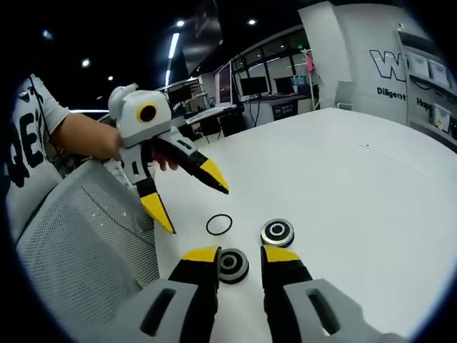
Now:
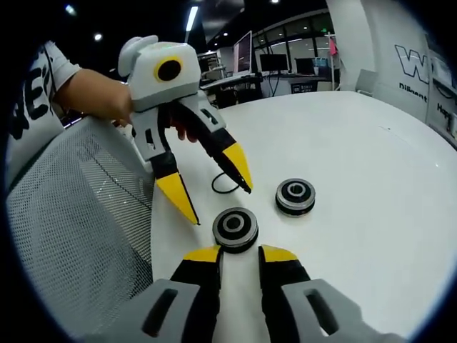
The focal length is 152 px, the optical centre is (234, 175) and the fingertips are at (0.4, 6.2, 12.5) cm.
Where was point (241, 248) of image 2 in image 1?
[236, 280]
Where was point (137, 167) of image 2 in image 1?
[135, 208]
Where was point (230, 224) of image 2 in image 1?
[226, 262]
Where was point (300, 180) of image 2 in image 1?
[281, 221]
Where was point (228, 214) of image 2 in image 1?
[223, 254]
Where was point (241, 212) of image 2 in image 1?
[234, 252]
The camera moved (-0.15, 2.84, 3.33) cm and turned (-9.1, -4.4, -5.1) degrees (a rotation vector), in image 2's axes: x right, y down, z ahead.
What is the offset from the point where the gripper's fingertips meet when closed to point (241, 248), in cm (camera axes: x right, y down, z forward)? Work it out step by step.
Same point in image 1: (236, 280)
Lens distortion: too large to triangulate
Estimated depth: about 12.2 cm
Right of the camera: about 0.5 cm
Down from the camera: about 6.3 cm
Offset = (right, down, depth) - fingertips = (0.5, 6.3, 12.2) - (0.4, 6.2, 12.5) = (0.1, 0.1, -0.3) cm
If I closed now, would that point be between the fingertips? yes
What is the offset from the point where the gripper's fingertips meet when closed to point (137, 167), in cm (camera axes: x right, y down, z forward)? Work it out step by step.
Same point in image 1: (135, 208)
Lens distortion: too large to triangulate
Estimated depth: about 25.3 cm
Right of the camera: about -19.1 cm
Down from the camera: about -1.6 cm
Offset = (right, down, depth) - fingertips = (-19.1, -1.6, 25.3) - (0.4, 6.2, 12.5) = (-19.5, -7.8, 12.8) cm
If I closed now, would that point be between the fingertips? no
